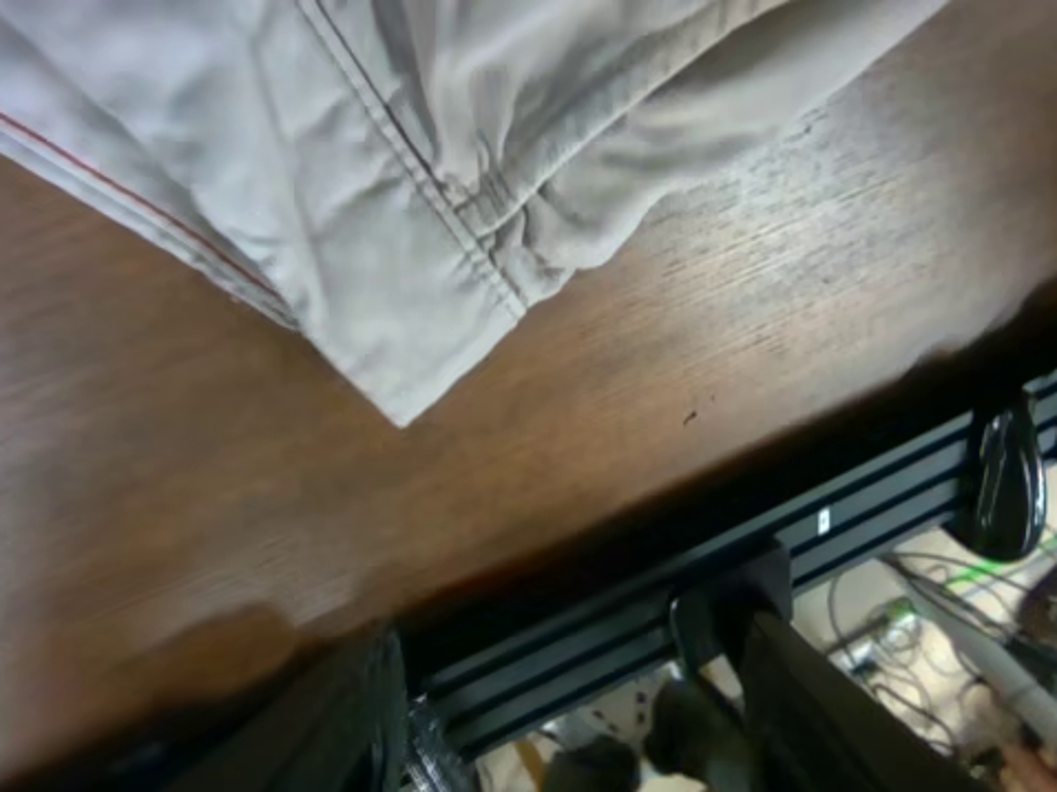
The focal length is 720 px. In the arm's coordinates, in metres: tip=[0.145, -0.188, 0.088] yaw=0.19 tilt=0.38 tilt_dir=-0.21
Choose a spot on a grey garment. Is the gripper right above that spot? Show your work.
Grey garment: pixel (396, 155)
Where the gripper would land: (450, 361)
Gap right in the image: about -0.005 m
Gap up in the image: about 0.042 m
Image right, in the arm's axes = (cos(yaw), sin(yaw)) = (cos(0.19), sin(0.19)) = (0.982, 0.189)
Image up, in the arm's axes = (-sin(yaw), cos(yaw)) = (-0.189, 0.982)
Move = gap right * image right + gap up * image up = -0.005 * (0.982, 0.189) + 0.042 * (-0.189, 0.982) = (-0.013, 0.040) m
Goal = tip + move = (0.145, -0.188) + (-0.013, 0.040) = (0.132, -0.148) m
Distance to move = sqrt((-0.013)^2 + 0.040^2) = 0.042 m
Lined up (within 0.02 m)? 0.042 >= 0.02, so no
